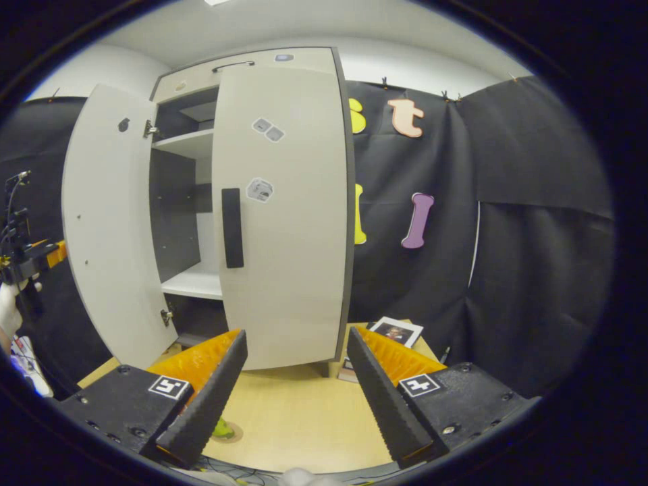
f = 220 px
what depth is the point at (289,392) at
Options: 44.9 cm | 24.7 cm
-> 44.9 cm
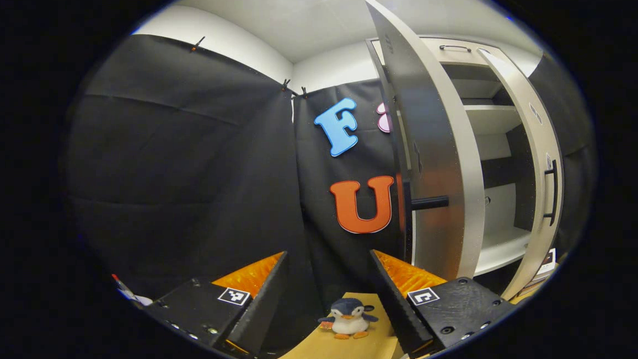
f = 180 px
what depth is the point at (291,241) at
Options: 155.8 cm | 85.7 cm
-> 85.7 cm
